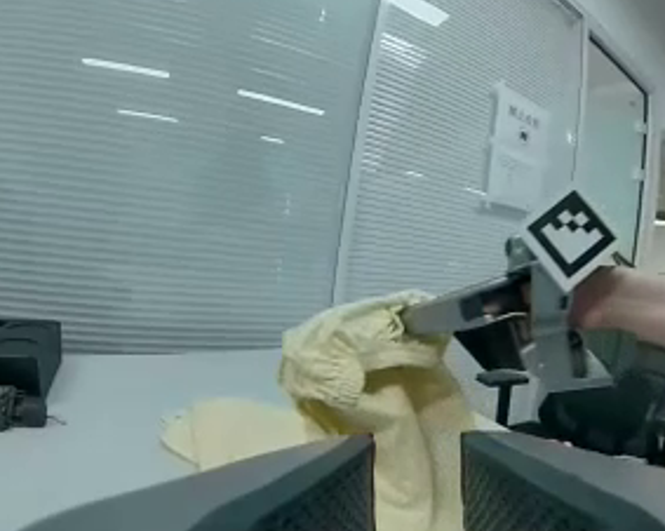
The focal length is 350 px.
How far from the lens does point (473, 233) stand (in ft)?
3.856

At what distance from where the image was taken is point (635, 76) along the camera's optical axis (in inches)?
60.77

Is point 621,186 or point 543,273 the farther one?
point 621,186

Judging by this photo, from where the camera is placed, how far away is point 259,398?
0.623 meters

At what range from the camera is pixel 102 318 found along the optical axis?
2.678 feet

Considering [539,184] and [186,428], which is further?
[539,184]

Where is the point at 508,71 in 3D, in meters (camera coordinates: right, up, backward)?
(0.650, 0.764, -1.153)

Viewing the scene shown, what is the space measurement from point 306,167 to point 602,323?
2.710 ft

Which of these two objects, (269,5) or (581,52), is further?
(581,52)

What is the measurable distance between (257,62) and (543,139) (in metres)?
1.142

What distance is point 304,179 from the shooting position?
94.5 centimetres

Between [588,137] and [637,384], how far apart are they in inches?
49.02

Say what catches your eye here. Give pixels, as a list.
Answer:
- pants (391, 438)

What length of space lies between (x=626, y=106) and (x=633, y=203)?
2.054 feet

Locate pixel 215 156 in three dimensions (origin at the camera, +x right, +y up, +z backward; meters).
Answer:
(-0.293, 0.265, -0.861)

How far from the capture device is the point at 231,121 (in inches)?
33.96

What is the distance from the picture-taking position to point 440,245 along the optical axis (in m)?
1.129

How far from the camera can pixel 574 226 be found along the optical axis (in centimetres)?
22.3
